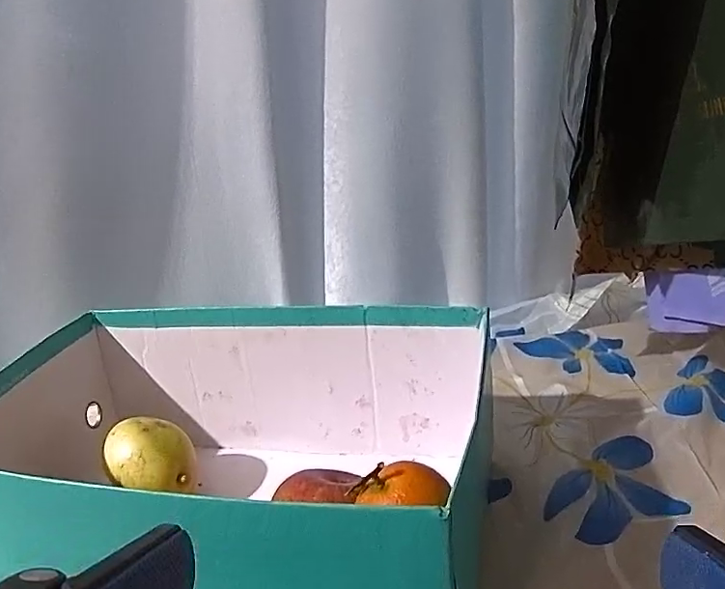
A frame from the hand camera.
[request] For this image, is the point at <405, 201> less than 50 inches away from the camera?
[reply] Yes.
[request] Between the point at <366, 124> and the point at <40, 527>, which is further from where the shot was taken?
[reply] point at <366, 124>
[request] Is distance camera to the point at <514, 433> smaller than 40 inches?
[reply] Yes.
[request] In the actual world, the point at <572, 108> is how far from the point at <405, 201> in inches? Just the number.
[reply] 8.0
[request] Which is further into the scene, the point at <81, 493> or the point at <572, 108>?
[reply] point at <572, 108>
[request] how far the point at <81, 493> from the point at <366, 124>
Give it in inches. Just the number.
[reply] 15.8
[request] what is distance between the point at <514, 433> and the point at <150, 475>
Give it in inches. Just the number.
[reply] 9.8
